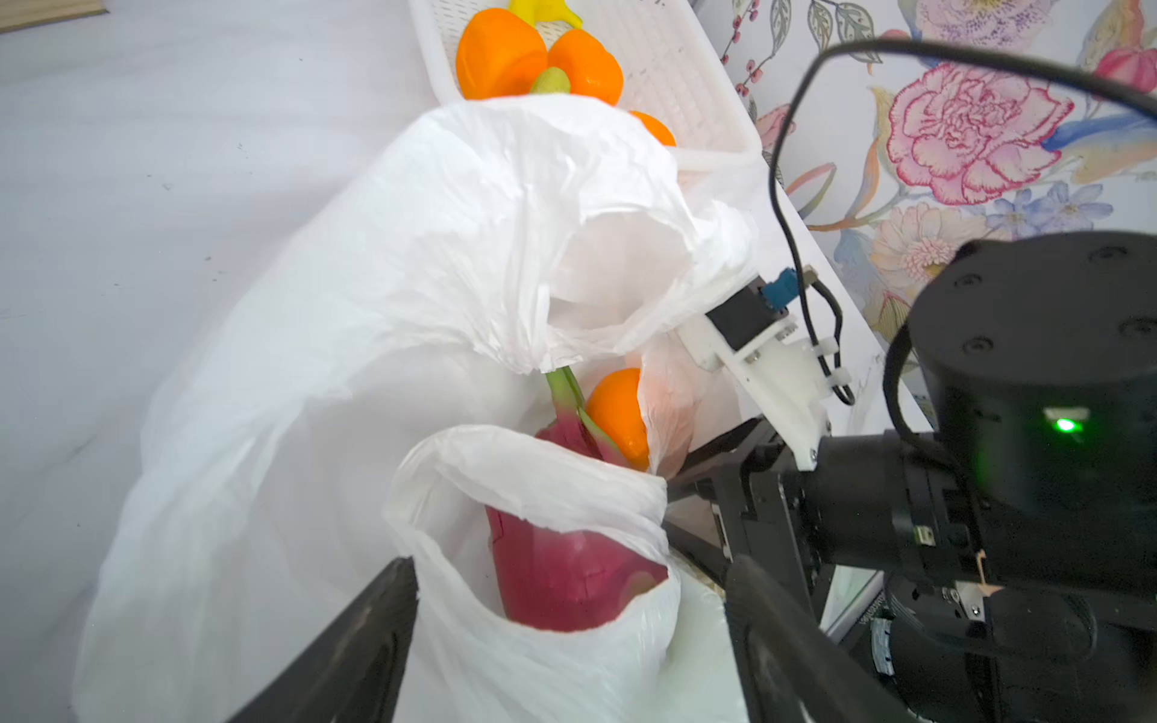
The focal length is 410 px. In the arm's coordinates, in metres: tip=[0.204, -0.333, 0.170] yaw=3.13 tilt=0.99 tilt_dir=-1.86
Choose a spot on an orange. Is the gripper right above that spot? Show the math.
Orange: pixel (616, 414)
Spot straight below the gripper: (459, 578)
Offset right in the image ≈ 0.078 m
Offset up in the image ≈ 0.084 m
Image right, in the arm's axes = (cos(yaw), sin(yaw)) = (cos(3.13), sin(3.13)) = (-1.000, 0.012)
Image up, in the arm's axes = (-sin(yaw), cos(yaw)) = (-0.012, -1.000)
Move = offset right * image right + offset up * image up = 0.078 * (-1.000, 0.012) + 0.084 * (-0.012, -1.000) = (-0.079, -0.083) m
Target = tip + move = (0.204, -0.333) + (-0.079, -0.083) = (0.125, -0.416) m
Length of the move = sqrt((-0.079)^2 + (-0.083)^2) = 0.115 m
Lined up (within 0.02 m)? 0.115 >= 0.02, so no
